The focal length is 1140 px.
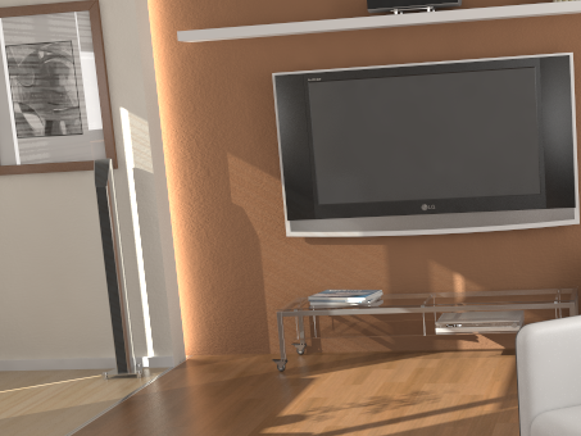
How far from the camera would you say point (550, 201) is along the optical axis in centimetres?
585

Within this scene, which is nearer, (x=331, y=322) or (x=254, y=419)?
(x=254, y=419)

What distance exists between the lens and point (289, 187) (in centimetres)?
624

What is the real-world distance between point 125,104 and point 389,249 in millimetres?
1606

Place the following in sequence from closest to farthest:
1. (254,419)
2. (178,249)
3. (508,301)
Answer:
(254,419), (508,301), (178,249)

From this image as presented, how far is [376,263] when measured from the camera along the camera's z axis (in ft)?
20.5

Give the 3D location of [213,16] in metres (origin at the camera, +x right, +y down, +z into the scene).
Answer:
(-0.40, -1.08, 6.34)

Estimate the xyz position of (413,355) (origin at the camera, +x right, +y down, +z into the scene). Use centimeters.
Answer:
(67, 75, 612)

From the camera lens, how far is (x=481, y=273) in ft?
20.0

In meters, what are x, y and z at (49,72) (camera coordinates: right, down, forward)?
(-1.27, -0.77, 6.37)

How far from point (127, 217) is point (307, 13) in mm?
1468

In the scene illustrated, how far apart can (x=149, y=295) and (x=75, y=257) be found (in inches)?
18.5

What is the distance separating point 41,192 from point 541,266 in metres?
2.77

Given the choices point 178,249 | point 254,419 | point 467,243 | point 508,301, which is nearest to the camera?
point 254,419

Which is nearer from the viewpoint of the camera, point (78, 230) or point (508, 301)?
point (508, 301)

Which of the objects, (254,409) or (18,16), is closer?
(254,409)

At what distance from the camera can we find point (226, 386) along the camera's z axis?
582 centimetres

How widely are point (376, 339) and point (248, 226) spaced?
37.5 inches

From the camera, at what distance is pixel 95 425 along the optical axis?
5.33 m

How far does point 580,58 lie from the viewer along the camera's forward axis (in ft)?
19.1

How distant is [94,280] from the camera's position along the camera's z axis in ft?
21.2

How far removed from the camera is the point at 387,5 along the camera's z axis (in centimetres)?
590

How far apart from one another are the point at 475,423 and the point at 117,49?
9.37 feet
